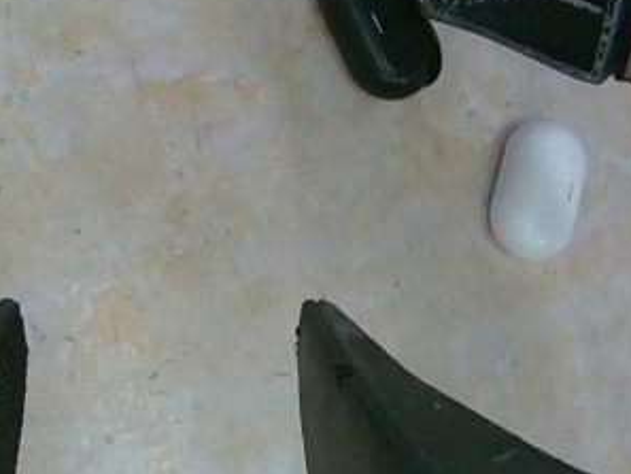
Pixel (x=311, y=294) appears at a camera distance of 0.383 metres.
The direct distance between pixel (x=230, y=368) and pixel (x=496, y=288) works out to 0.140 metres.
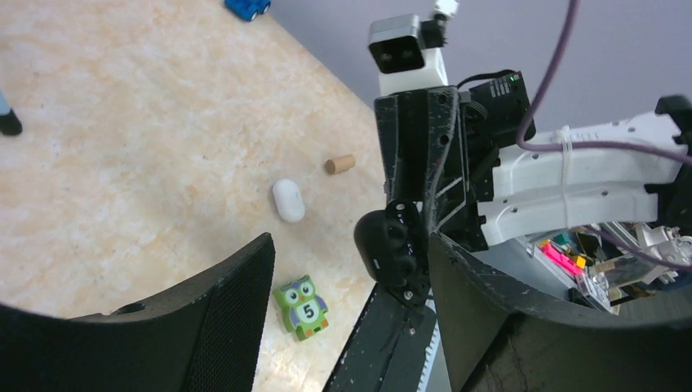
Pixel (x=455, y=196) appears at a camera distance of 0.306 metres.
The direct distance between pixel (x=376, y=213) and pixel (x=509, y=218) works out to 0.286 metres.
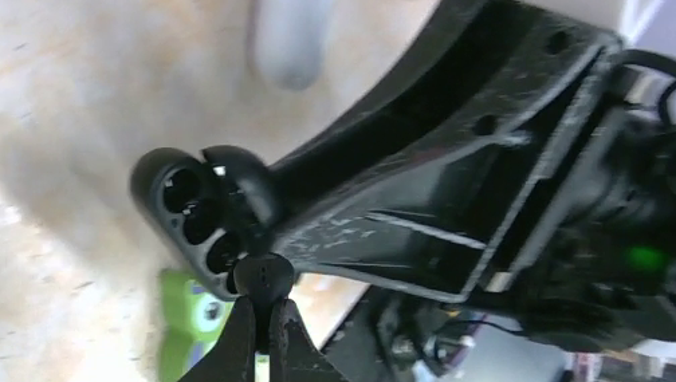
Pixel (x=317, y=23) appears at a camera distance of 0.277 metres.
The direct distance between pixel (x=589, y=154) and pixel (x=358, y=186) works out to 0.081 metres.
